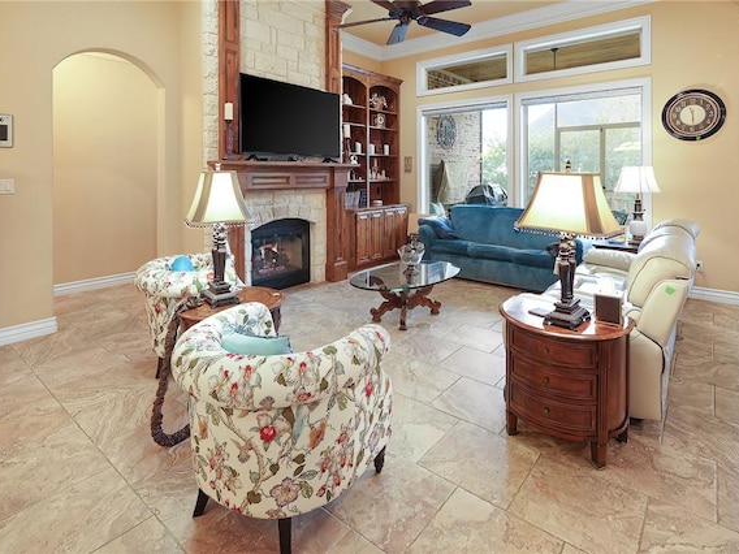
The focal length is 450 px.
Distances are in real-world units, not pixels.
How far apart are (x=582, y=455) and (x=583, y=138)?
5.78 m

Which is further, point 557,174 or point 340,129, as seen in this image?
point 340,129

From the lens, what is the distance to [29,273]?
12.7 ft

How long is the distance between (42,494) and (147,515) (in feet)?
1.71

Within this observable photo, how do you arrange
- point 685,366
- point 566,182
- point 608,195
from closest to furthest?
point 566,182
point 685,366
point 608,195

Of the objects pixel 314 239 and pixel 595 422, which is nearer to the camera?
pixel 595 422

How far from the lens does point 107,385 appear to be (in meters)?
3.00

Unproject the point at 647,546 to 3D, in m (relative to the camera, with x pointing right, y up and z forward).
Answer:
(1.00, -0.97, 1.59)

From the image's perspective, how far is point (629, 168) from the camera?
4.74 meters

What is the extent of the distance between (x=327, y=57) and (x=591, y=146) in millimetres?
4023

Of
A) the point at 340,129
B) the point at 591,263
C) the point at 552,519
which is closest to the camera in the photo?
the point at 552,519

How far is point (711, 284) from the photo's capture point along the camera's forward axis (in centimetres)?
490

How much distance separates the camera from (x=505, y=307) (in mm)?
2392

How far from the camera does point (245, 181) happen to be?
482cm

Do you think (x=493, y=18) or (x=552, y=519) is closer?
(x=552, y=519)

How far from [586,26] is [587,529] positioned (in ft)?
19.1

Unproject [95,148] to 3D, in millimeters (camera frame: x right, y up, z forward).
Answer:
(-3255, 1526, 5503)

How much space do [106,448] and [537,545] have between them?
204 cm

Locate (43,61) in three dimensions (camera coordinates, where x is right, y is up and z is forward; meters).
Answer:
(-2.64, 1.75, 3.76)

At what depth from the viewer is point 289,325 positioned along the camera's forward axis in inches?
165

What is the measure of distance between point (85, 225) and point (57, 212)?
0.31m

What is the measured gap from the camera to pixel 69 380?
308 cm

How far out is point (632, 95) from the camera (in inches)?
216
